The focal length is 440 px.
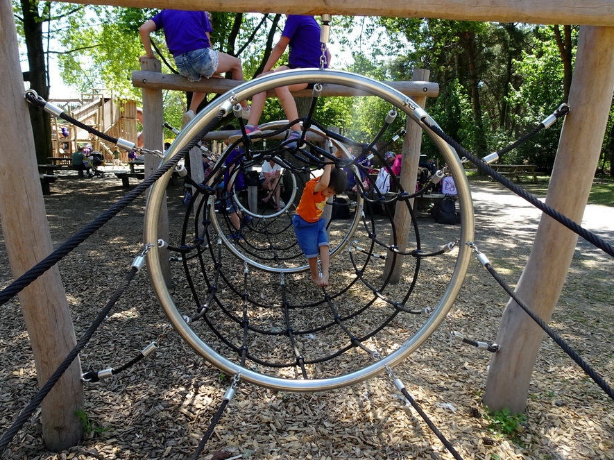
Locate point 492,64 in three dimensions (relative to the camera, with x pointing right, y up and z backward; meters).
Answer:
(9.56, 8.51, -22.69)

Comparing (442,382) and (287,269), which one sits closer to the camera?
(442,382)

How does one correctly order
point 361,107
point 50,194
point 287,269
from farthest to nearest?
point 361,107, point 50,194, point 287,269

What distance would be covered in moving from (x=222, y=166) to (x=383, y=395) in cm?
181

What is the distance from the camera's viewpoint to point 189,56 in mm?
3050

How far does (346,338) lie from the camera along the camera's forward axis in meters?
2.96

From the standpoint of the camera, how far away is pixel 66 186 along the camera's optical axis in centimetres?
1148

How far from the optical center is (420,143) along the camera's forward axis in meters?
3.62

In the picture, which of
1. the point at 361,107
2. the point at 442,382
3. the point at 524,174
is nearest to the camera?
the point at 442,382

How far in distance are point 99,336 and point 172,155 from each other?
66.0 inches

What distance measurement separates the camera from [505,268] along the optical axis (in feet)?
15.1

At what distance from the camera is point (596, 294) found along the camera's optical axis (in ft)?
12.8

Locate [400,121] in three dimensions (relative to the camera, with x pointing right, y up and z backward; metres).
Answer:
(4.59, 5.32, -21.62)

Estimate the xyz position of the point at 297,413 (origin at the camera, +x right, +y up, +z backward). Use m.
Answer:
(-0.04, -0.91, -2.15)

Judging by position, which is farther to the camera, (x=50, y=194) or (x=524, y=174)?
(x=524, y=174)

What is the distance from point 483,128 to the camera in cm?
1914

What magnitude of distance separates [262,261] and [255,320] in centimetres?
158

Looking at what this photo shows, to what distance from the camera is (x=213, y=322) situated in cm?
316

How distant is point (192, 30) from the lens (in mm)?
3032

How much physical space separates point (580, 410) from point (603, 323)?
1.35m

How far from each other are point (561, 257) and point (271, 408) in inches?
60.1

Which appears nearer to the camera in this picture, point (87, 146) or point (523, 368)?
point (523, 368)

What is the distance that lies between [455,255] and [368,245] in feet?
3.48
